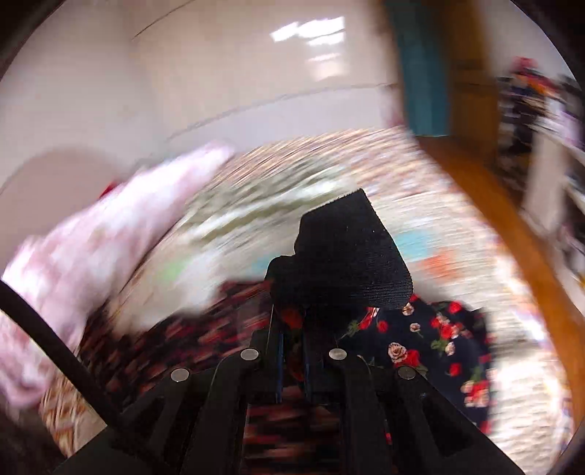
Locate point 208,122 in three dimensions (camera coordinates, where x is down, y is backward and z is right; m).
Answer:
(-1.200, -1.729, -0.743)

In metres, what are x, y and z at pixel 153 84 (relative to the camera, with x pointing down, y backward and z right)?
(-1.604, -1.391, -1.295)

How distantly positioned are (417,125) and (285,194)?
2795mm

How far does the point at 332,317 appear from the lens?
0.359 ft

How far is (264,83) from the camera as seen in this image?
1494mm

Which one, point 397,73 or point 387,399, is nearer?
point 387,399

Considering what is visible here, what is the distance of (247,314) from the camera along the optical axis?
0.35m

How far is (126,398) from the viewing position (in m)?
0.26

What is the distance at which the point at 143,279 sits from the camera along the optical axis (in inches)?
21.10

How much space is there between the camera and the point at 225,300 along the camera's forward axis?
14.86 inches

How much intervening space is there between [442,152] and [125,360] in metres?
2.91

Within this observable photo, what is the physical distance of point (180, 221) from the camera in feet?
2.39

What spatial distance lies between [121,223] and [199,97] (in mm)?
1719

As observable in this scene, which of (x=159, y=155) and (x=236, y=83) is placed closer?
(x=236, y=83)

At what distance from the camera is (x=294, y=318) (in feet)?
0.36

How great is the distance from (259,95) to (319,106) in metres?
0.52

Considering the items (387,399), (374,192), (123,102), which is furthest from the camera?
(123,102)
